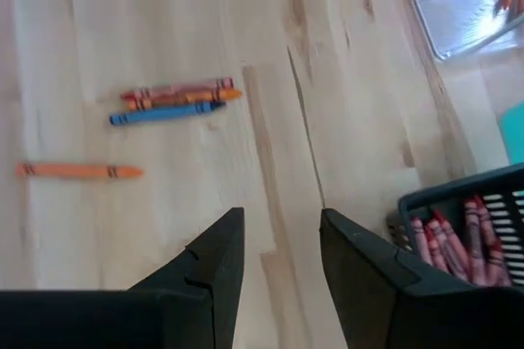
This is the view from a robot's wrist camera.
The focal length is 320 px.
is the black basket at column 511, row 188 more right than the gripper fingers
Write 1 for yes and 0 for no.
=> 1
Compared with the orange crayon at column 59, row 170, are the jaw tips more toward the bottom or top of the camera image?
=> bottom
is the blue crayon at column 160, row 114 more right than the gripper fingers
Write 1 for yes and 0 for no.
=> 0
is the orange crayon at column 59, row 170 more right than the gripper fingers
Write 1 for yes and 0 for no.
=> 0
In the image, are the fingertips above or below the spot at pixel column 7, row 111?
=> below
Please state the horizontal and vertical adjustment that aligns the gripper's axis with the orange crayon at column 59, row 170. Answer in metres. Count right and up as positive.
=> -0.162, -0.027
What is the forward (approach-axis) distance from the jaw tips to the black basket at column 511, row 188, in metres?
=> 0.121
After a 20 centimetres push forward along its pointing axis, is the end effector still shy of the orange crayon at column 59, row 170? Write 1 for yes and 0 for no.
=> 0
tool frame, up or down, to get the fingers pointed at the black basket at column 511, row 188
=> down
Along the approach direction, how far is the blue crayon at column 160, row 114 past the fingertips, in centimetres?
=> 15.5
